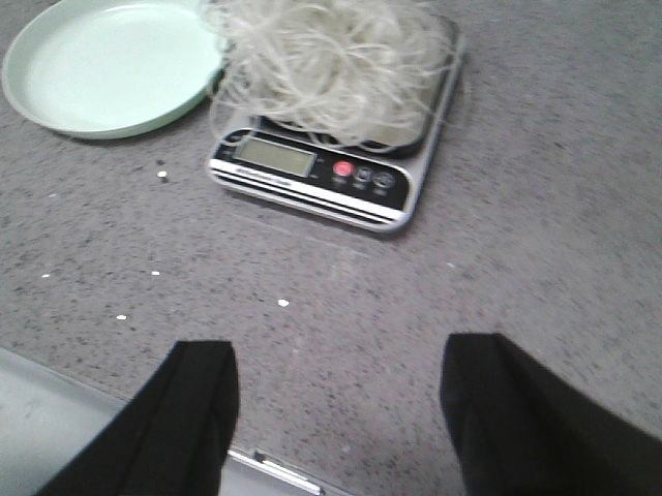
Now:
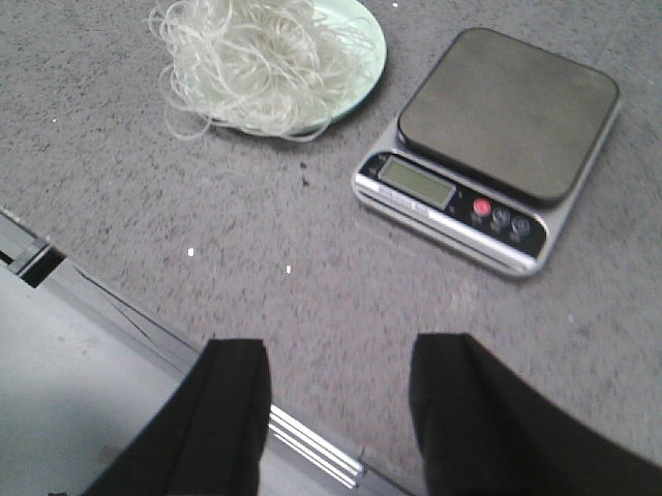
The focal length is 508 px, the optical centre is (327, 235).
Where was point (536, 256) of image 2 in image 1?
[404, 207]
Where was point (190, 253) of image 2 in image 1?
[45, 277]
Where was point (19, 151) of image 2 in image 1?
out of view
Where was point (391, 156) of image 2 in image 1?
[246, 134]
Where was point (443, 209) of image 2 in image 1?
[305, 177]
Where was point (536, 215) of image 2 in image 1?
[397, 165]
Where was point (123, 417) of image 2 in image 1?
hidden
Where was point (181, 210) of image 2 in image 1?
[31, 233]
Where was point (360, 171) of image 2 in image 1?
[214, 155]
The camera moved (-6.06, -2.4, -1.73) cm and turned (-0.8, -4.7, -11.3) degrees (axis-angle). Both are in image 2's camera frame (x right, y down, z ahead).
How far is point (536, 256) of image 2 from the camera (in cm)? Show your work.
In image 1: (404, 207)
Lens distortion: small
Without the rotation = (404, 207) rotated by (0.8, 4.7, 11.3) degrees = (452, 219)
Shift in x = 452 - 536 = -84 px
Pixels from centre = 452 - 327 = 125 px
Depth = (focal length * move right - pixels from centre * move ahead) / shift = (508 * (-6.06) - 125 * (-1.73)) / (-84) = (-3078.48 - (-216.25)) / (-84) = -2862.23 / (-84) = 34.1 cm
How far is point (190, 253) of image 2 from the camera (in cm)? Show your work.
In image 1: (45, 277)
Lens distortion: small
Without the rotation = (45, 277) rotated by (0.8, 4.7, 11.3) degrees = (95, 219)
Shift in x = 95 - 190 = -95 px
Pixels from centre = 95 - 327 = -232 px
Depth = (focal length * move right - pixels from centre * move ahead) / shift = (508 * (-6.06) - (-232) * (-1.73)) / (-95) = (-3078.48 - 401.36) / (-95) = -3479.84 / (-95) = 36.6 cm
